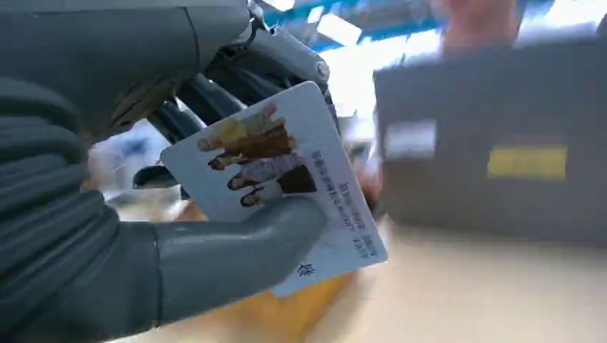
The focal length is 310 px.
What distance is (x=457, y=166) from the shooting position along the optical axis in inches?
13.72

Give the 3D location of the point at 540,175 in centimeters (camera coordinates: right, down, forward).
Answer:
(23.2, -0.2, 30.9)

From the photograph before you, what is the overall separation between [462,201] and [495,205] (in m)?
0.034

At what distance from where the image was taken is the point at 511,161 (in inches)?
12.60

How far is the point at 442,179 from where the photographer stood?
1.181 ft

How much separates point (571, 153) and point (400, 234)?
0.639 feet

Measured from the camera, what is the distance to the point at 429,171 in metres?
0.366

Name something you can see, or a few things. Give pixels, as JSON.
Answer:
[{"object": "card", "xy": [279, 179]}]

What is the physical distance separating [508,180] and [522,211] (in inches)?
1.39

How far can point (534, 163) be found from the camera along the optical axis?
1.016 feet

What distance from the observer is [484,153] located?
0.332m

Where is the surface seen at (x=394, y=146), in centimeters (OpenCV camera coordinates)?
(10.3, -3.8, 38.2)

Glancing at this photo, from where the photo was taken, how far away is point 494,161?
329mm

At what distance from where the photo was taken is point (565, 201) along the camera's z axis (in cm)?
30.2
